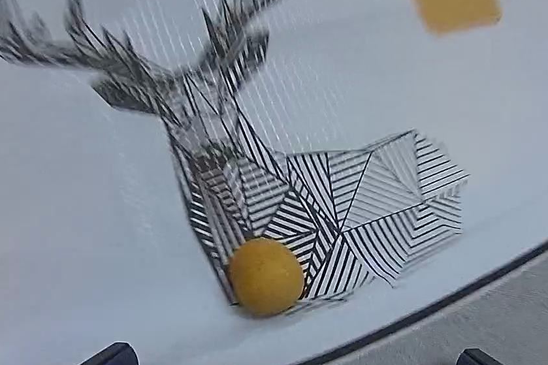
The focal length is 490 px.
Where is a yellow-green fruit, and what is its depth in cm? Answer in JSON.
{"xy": [267, 277], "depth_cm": 14.9}
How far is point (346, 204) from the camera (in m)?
0.175
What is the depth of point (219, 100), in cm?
18.0
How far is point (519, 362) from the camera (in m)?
0.132
